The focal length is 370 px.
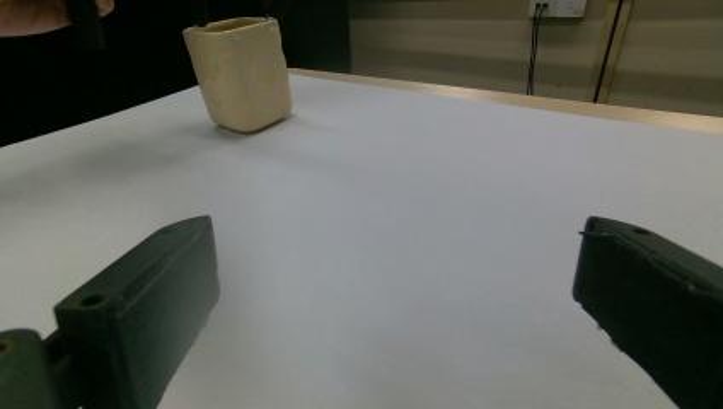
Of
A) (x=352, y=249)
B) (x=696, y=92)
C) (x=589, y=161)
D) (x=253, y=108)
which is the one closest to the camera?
(x=352, y=249)

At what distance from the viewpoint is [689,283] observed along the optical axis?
0.062 meters

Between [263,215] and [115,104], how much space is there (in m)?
0.710

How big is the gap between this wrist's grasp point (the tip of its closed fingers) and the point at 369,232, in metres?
0.136

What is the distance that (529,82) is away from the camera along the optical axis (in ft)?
4.479

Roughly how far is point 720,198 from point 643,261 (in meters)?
0.247

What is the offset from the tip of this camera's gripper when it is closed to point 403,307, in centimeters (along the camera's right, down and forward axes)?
(1.3, 4.8, 8.1)

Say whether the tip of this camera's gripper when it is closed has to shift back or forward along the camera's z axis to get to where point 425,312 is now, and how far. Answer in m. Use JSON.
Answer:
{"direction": "forward", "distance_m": 0.077}

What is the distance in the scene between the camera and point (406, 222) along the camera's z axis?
25.3 cm

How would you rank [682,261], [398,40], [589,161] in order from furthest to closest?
[398,40] → [589,161] → [682,261]

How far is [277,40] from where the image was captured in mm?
394

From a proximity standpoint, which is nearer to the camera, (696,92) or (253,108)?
(253,108)

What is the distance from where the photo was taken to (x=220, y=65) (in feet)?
1.202

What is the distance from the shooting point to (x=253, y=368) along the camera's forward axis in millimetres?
172

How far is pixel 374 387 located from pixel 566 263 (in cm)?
12.8

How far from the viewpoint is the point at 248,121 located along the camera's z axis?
0.404 meters

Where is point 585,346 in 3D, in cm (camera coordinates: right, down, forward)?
(10.0, 6.4, 16.4)

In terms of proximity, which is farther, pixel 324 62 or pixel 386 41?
pixel 386 41

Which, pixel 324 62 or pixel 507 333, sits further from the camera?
pixel 324 62

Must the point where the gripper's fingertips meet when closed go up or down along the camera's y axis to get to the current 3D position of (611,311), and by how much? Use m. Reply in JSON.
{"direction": "down", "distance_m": 0.017}

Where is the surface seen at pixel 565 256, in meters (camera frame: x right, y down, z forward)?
(0.117, 0.030, 0.211)

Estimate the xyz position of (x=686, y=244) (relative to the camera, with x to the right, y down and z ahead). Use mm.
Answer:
(185, 23, 209)

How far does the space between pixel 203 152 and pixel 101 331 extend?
36.1cm

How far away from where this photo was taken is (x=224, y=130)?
0.433 meters

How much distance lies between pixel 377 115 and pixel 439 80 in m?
1.259

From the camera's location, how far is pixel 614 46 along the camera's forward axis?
119.5 cm

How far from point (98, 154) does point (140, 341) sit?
44.1cm
